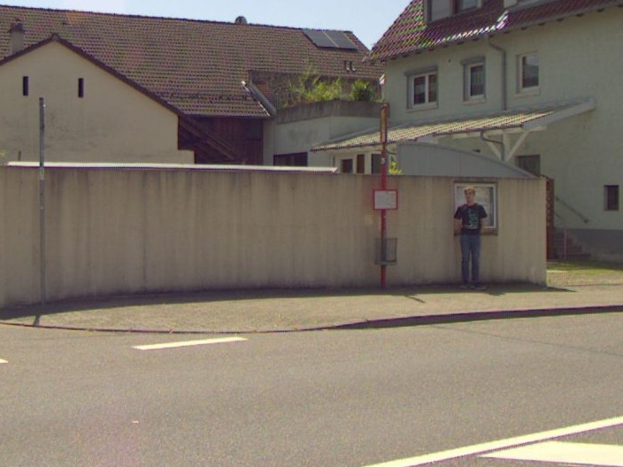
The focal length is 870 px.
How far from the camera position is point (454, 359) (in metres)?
8.70

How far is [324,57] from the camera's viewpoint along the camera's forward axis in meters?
41.3

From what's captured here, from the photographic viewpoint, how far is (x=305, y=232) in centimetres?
1512

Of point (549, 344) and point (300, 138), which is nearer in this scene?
point (549, 344)

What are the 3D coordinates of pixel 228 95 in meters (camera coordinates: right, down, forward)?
(-3.37, -5.36, 35.06)

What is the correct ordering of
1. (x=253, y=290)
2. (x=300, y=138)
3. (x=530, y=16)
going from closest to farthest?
(x=253, y=290) < (x=530, y=16) < (x=300, y=138)

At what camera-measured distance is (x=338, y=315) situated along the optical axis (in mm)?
11338

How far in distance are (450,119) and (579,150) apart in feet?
11.9

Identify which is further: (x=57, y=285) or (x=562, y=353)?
(x=57, y=285)

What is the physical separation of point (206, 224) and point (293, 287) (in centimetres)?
169

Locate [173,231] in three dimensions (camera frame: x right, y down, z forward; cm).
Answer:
(-222, -2, 1376)

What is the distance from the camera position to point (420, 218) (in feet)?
53.9

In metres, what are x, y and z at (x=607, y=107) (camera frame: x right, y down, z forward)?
(7.84, -3.36, 25.78)

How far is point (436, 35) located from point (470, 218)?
15.0 metres

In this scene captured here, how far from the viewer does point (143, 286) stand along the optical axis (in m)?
13.5

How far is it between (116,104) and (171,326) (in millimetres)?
12832

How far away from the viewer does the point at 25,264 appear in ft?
40.9

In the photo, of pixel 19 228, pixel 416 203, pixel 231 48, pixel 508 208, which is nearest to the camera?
pixel 19 228

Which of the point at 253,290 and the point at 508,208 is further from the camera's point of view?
the point at 508,208

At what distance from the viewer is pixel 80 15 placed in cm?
3778

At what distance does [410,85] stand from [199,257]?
20106 millimetres

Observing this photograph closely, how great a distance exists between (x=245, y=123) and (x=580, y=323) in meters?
26.1

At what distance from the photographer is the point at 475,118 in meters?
25.9
